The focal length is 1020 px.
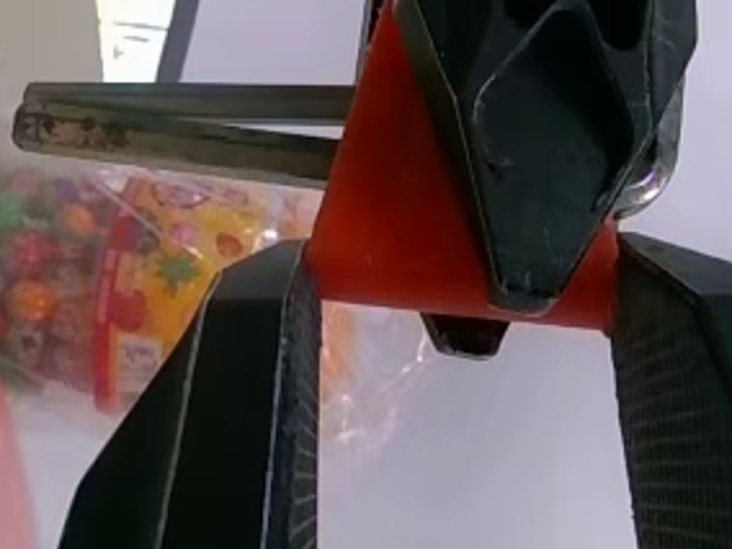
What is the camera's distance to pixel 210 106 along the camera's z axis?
12.7 centimetres

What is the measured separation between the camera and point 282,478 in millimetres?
68

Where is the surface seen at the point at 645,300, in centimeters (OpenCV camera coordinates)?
(2.3, 0.2, 8.5)

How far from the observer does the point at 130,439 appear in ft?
0.231

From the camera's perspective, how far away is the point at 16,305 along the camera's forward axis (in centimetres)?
50.5

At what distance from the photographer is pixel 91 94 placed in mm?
129

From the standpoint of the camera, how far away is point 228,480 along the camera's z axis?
0.216 feet

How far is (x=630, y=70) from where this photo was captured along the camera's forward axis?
0.087 meters

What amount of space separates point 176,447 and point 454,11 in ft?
0.150

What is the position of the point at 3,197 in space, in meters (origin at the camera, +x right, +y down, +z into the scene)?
(-0.187, -0.040, 0.512)

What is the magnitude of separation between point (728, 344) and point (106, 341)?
46.0cm

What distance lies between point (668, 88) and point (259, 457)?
1.91 inches

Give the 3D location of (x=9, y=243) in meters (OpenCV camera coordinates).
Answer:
(-0.181, -0.016, 0.506)

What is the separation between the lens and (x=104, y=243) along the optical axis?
506 millimetres

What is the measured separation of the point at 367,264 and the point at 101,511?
0.035 m

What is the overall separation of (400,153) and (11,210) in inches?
17.92

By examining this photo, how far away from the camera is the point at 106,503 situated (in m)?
0.066
